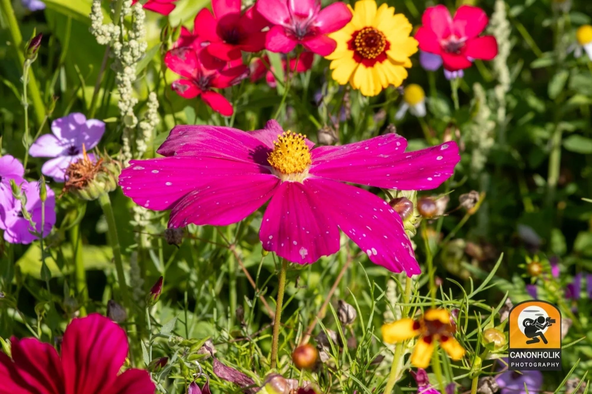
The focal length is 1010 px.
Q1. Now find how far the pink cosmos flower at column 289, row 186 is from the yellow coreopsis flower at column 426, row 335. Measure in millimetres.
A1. 58

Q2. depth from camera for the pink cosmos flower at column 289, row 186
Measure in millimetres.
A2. 249

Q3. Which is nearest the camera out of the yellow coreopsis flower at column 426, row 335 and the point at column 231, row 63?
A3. yellow coreopsis flower at column 426, row 335

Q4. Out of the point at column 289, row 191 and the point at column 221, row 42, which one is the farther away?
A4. point at column 221, row 42

